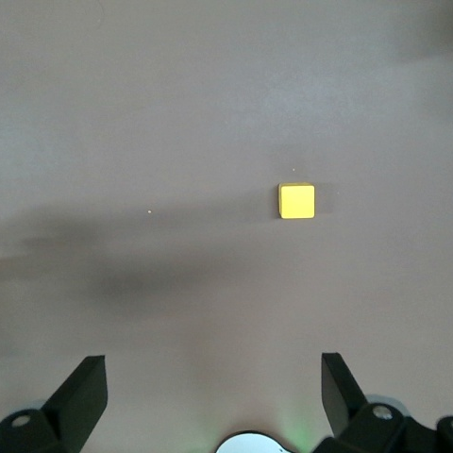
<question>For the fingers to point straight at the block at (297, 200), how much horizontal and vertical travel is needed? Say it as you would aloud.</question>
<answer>Right ten centimetres, up six centimetres.</answer>
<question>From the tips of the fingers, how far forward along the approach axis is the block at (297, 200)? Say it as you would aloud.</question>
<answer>Thirty-nine centimetres.</answer>
